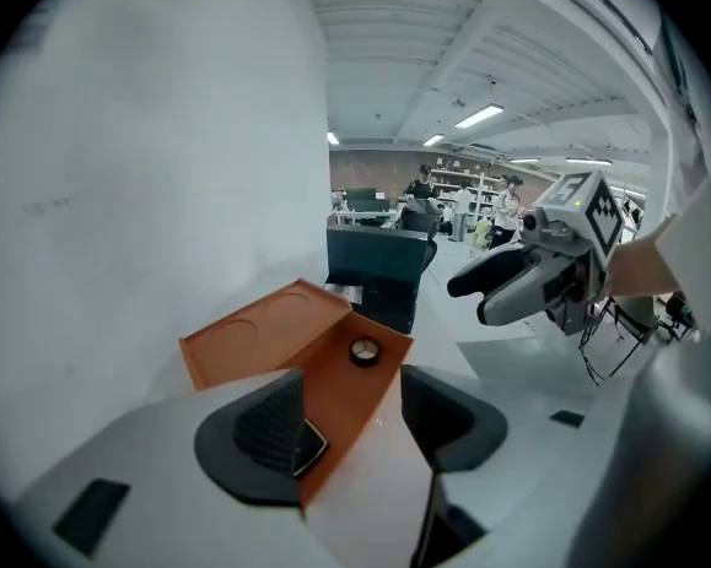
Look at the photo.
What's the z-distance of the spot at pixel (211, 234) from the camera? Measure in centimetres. 35.9 centimeters
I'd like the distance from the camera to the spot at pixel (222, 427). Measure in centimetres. 4.0 centimeters
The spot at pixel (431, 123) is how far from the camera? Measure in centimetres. 285.8 centimeters
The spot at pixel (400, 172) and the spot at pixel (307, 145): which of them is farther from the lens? the spot at pixel (400, 172)
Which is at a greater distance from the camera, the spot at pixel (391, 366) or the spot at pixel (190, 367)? the spot at pixel (391, 366)
